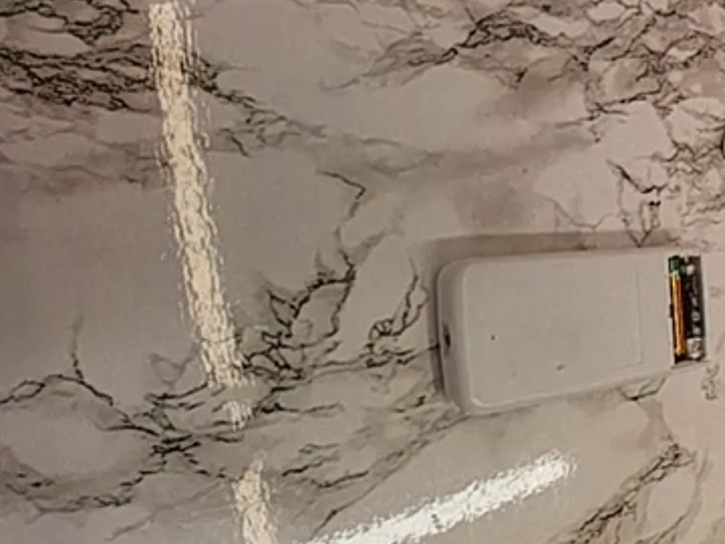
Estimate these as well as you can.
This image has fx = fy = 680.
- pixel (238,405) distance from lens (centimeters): 21
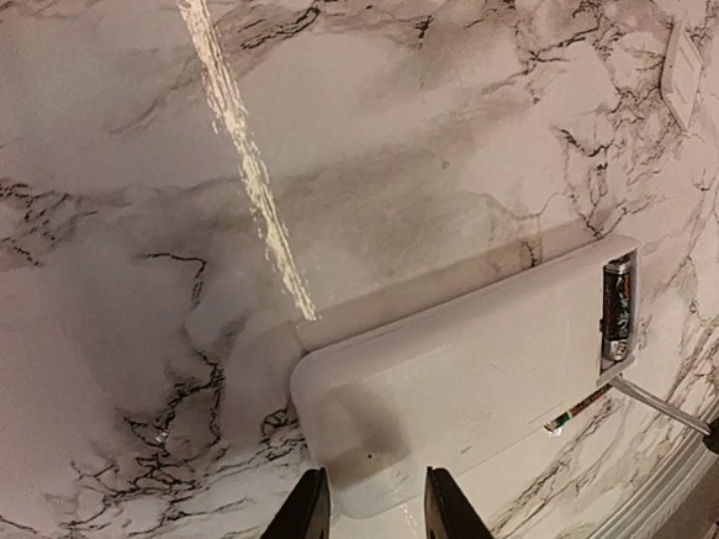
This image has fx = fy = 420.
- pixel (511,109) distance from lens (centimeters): 11
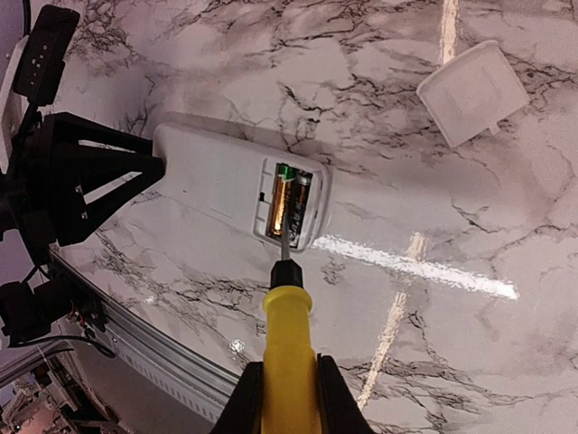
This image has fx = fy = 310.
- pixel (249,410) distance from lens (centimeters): 6
